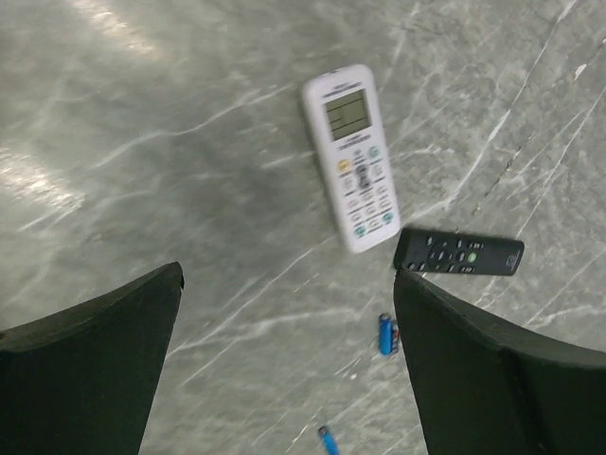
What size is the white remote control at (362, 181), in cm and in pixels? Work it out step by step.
Actual size ≈ 13.0 cm
Endpoints: (333, 71), (379, 242)
Size in pixels = √((379 − 333)² + (242 − 71)²) = 177 px
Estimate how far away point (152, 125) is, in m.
0.222
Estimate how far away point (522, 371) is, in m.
0.064
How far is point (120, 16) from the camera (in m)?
0.198
